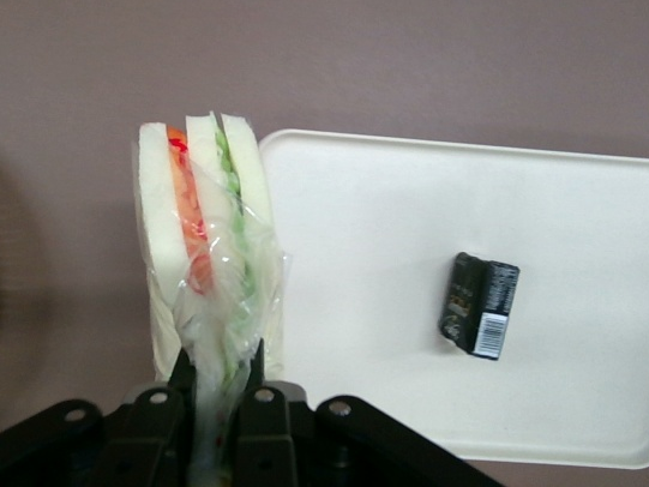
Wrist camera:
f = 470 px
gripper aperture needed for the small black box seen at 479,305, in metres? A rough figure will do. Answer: Maybe 0.05 m.
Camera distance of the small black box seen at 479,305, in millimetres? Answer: The small black box seen at 479,305 sits about 347 mm away.
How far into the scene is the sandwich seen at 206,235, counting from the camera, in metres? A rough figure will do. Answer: About 0.16 m from the camera.
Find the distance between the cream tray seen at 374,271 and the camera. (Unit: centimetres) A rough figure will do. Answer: It's 39 cm away.
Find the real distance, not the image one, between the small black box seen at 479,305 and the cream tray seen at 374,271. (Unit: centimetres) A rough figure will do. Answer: Looks like 8 cm.
